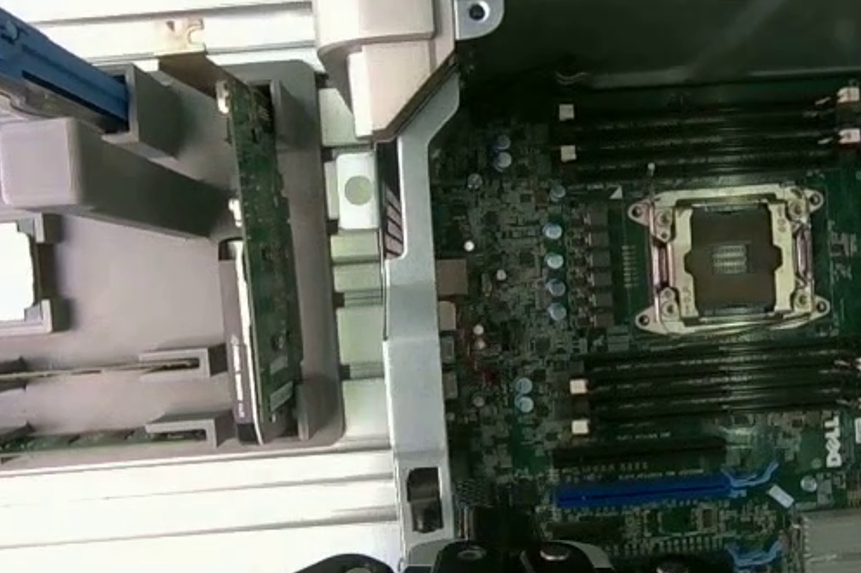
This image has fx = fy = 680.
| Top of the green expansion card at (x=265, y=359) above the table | 8.3 centimetres. |
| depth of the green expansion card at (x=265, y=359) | 30.0 centimetres. |
